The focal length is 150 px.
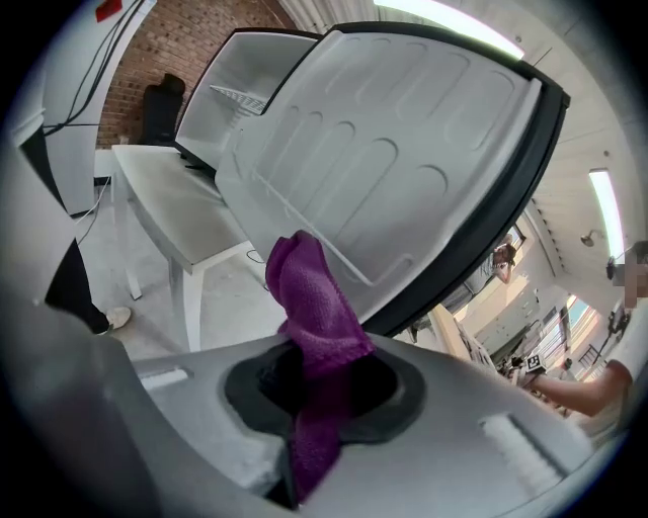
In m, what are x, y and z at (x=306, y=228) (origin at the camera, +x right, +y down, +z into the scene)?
(-0.022, -0.030, 0.166)

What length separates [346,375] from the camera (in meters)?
0.07

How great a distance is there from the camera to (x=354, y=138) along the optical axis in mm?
135

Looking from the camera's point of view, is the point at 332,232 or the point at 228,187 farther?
the point at 228,187

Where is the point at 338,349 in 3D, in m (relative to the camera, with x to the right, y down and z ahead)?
(0.007, 0.053, 0.077)

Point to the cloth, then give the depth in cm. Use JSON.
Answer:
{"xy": [310, 303], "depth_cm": 9.4}

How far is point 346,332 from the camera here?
0.08 meters

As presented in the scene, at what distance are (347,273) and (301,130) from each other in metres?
0.20

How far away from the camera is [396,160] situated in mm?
116

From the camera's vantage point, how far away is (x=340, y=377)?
0.07 m

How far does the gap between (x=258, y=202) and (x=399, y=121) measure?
0.19 metres

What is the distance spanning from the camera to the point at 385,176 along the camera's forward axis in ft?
0.40

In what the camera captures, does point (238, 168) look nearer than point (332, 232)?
No

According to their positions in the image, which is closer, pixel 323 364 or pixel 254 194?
pixel 323 364

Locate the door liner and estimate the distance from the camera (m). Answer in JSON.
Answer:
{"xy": [405, 152], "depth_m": 0.112}

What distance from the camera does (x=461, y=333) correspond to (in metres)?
0.77

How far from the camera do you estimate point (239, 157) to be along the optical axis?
207 mm

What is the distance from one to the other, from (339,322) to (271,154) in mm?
236
